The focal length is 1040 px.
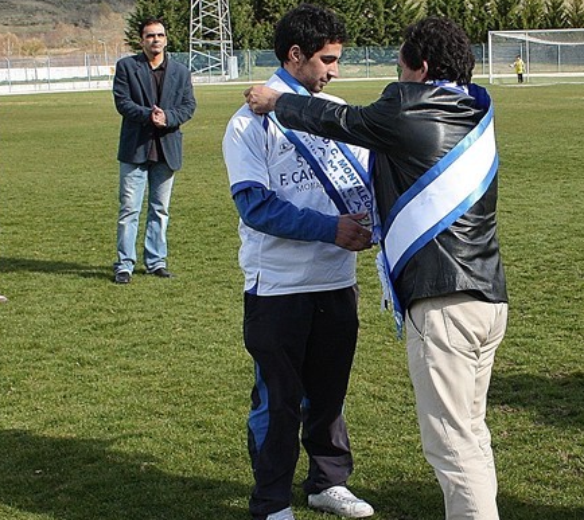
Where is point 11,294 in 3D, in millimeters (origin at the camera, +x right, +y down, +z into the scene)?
(-2342, 294, 8562)

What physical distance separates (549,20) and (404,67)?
246 ft

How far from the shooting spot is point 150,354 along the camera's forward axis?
6733 mm

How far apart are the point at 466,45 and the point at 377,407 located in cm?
269

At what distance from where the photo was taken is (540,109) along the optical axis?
96.3 ft

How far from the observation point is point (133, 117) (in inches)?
346

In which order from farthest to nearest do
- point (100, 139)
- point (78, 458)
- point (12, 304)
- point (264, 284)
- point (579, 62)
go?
point (579, 62) > point (100, 139) > point (12, 304) > point (78, 458) > point (264, 284)

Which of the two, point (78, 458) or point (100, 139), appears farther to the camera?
point (100, 139)

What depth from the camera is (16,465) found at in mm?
4887

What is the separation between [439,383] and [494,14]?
248ft

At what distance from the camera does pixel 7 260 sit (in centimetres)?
1000

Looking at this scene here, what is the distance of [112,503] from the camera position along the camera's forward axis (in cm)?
447

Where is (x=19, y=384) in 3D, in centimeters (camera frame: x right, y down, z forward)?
(-162, 74, 611)

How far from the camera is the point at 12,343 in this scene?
706 cm

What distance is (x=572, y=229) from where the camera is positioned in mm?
10688

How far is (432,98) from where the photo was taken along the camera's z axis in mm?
3353

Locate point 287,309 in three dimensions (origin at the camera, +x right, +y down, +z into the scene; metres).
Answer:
(-0.02, 0.19, 3.96)

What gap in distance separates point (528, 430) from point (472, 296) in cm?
208

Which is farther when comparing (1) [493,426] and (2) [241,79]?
(2) [241,79]

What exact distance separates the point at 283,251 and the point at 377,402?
2039 mm

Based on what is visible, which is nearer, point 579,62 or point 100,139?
point 100,139

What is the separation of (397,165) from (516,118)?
2321 cm

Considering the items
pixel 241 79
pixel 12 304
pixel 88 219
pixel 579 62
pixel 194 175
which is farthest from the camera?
pixel 241 79
